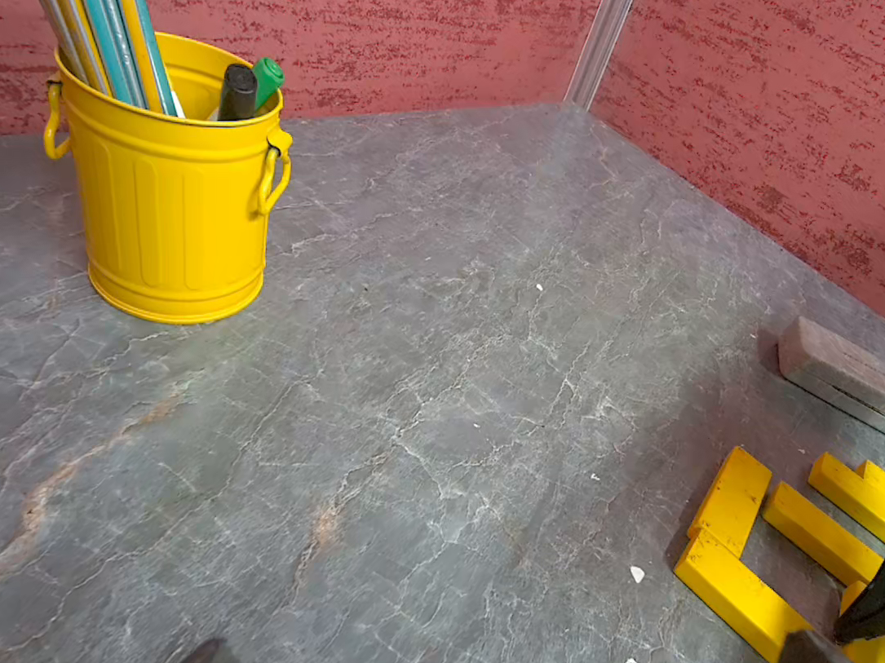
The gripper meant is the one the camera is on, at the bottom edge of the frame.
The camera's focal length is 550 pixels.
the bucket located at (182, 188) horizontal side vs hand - left
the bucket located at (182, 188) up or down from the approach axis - up
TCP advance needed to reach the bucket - 21 cm
